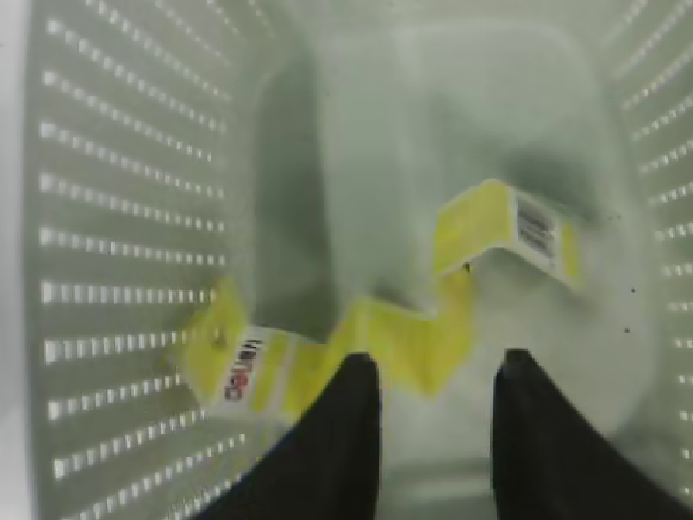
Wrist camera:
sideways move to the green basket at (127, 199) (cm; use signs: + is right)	-7.6
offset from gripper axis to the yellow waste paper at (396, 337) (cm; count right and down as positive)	-0.9, 3.9
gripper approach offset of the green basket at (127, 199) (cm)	6.7
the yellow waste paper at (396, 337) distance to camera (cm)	20.1
